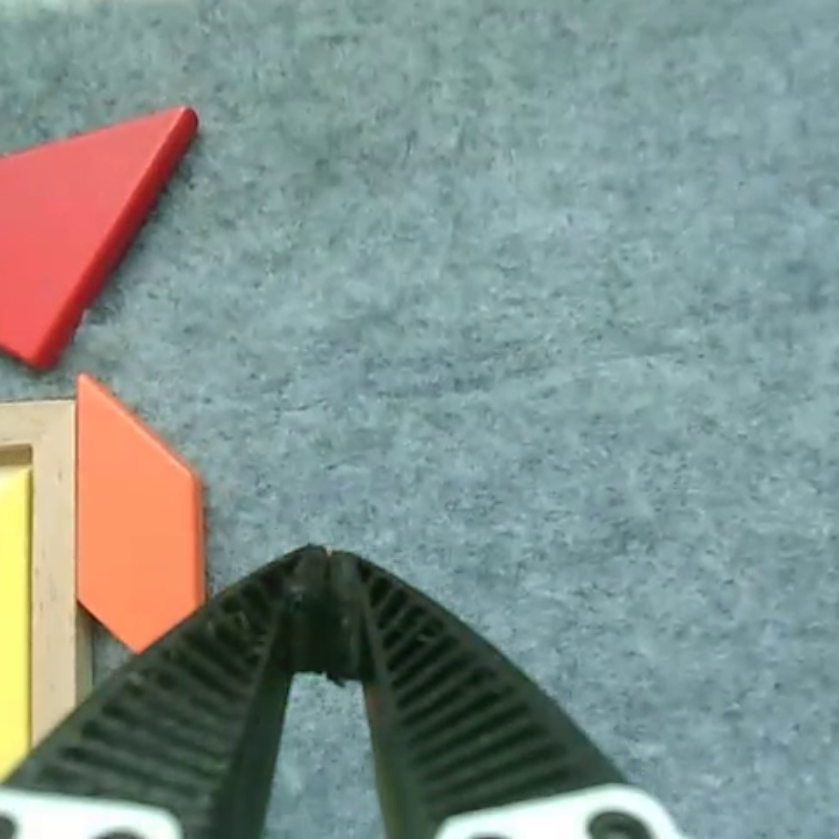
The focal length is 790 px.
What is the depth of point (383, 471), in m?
0.175
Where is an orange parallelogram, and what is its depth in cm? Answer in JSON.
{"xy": [137, 516], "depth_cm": 17.4}
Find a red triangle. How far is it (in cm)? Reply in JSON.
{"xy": [11, 236], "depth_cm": 18.0}
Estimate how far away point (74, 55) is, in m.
0.193
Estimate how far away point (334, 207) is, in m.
0.184
